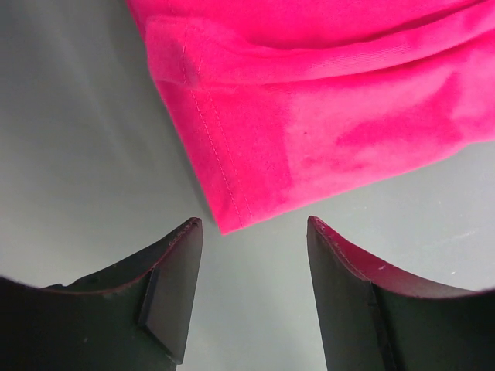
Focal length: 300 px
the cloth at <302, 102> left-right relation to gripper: Right.
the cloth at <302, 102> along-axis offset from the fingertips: 0.046 m.
